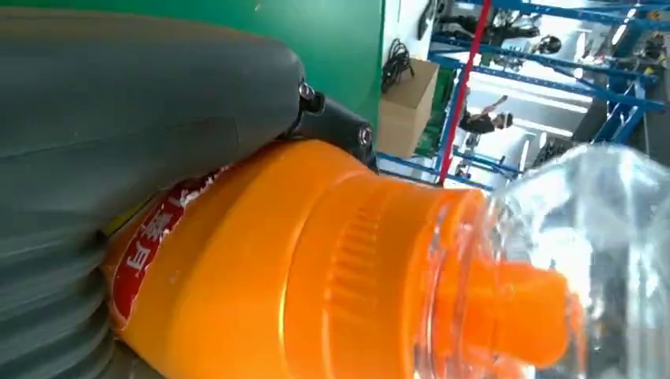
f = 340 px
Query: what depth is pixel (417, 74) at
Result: Along the camera's viewing axis, pixel (417, 74) is 1028mm out.
